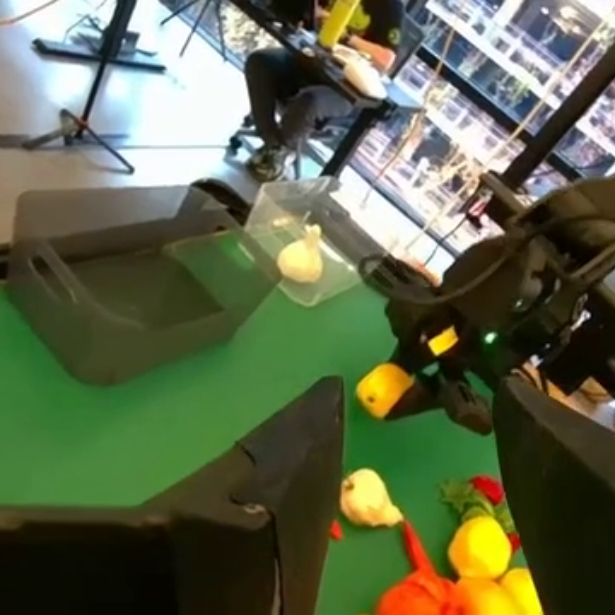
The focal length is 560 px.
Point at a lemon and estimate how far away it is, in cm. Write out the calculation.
Location: (479, 552)
Endpoints: (448, 547), (509, 547)
Size in pixels = 509 − 448 = 61 px
Actual size ≈ 5.3 cm
Distance from the camera = focal length × actual size / size in pixels = 560 × 5.3 / 61 = 48.7 cm
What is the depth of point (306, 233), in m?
0.65
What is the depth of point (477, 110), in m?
3.17
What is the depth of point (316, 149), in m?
2.83
